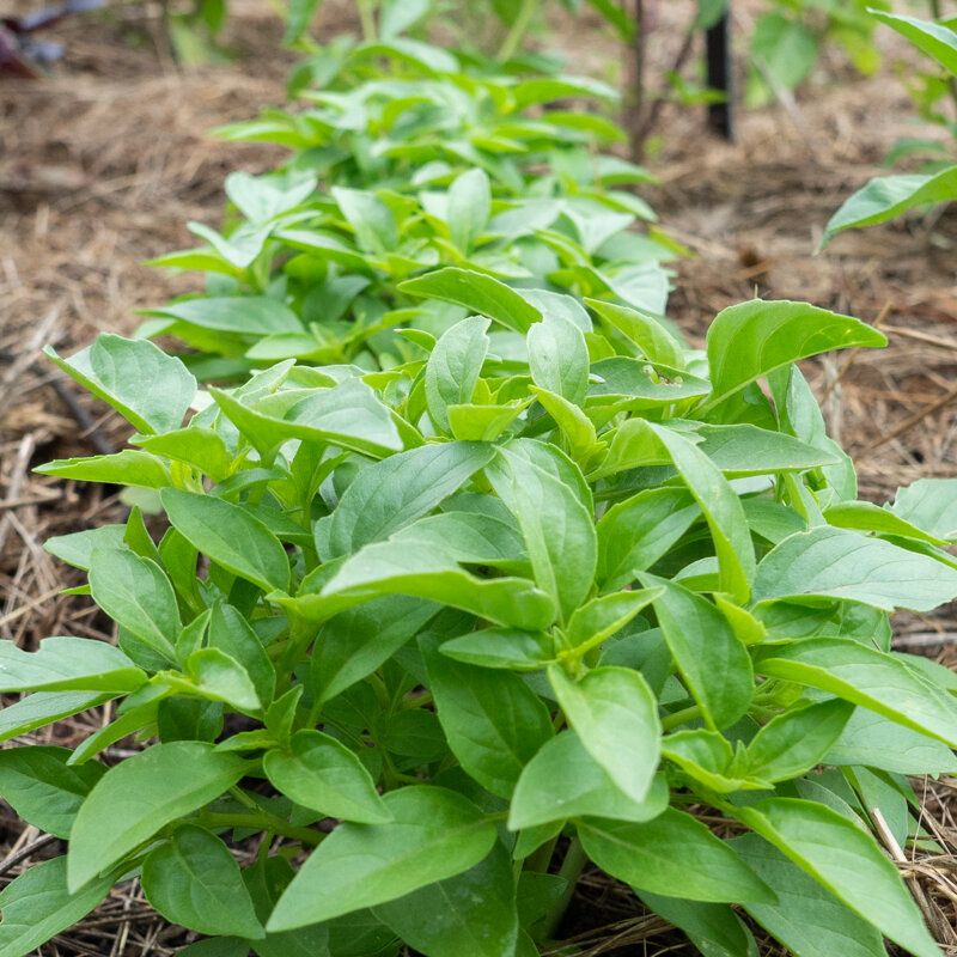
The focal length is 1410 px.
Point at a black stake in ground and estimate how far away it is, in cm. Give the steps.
Location: (720, 75)
Edge pixels: (729, 2), (729, 141)
Size in pixels = 141 - 2 = 139 px
Actual size ≈ 12.9 cm
Depth = focal length * actual size / size in pixels = 1410 * 12.9 / 139 = 130.9 cm
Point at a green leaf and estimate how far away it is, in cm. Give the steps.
Location: (436, 585)
Edge pixels: (340, 568), (553, 607)
Size in pixels = sqrt((553 - 340)^2 + (607 - 568)^2) = 217 px
Actual size ≈ 7.0 cm
Depth = focal length * actual size / size in pixels = 1410 * 7.0 / 217 = 45.5 cm
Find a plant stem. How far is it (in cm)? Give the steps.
Location: (263, 824)
Edge pixels: (200, 815), (324, 836)
Size in pixels = sqrt((324 - 200)^2 + (836 - 815)^2) = 126 px
Actual size ≈ 4.7 cm
Depth = focal length * actual size / size in pixels = 1410 * 4.7 / 126 = 52.6 cm
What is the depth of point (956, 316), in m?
0.943
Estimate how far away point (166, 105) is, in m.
1.351
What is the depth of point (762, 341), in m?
0.542
